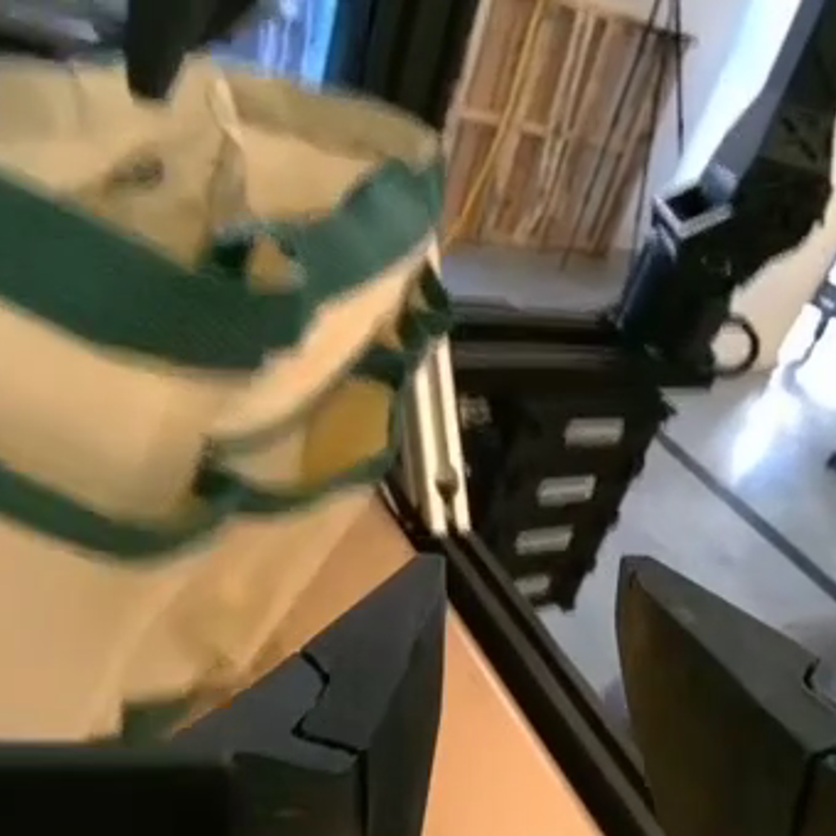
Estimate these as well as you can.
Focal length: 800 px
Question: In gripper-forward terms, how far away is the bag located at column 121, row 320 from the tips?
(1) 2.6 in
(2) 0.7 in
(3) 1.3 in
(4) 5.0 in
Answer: 3

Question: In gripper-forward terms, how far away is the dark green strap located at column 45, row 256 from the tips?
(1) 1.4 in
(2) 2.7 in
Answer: 1

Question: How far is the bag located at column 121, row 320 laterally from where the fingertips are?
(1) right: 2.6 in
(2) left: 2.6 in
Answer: 2

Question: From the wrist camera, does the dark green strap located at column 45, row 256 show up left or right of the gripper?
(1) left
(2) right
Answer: 1

